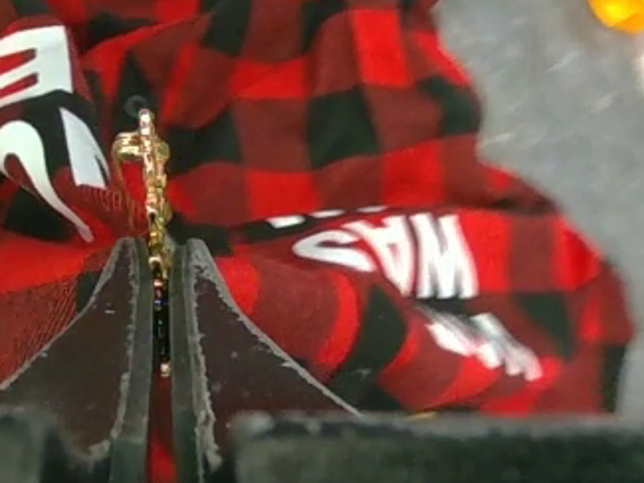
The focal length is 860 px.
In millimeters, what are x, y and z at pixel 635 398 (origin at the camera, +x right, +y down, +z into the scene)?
(171, 86, 524)

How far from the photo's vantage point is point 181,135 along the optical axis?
409mm

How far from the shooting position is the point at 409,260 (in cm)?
36.3

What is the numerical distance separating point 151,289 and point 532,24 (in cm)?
51.4

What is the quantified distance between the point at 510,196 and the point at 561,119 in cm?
13.2

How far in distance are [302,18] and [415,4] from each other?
0.224 feet

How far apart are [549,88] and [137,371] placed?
52.0cm

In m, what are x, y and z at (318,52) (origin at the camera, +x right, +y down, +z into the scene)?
(-0.003, -0.097, 0.437)

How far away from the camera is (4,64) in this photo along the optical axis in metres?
0.234

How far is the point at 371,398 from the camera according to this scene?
10.50 inches

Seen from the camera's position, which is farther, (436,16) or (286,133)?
(436,16)

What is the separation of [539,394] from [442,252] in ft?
0.245

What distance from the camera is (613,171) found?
57.6 centimetres

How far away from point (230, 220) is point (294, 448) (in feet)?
1.219

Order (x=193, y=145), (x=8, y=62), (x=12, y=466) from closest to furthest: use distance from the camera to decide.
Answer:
(x=12, y=466) → (x=8, y=62) → (x=193, y=145)

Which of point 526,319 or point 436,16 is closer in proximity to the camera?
point 526,319

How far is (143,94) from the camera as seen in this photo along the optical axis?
397 millimetres

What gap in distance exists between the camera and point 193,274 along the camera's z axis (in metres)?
0.122

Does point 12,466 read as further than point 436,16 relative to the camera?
No

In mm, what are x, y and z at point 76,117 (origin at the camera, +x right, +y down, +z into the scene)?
(-65, -33, 219)

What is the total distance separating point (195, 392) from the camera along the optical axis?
83mm

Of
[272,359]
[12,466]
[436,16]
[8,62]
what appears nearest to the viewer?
[12,466]

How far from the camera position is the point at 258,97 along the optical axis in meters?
0.431
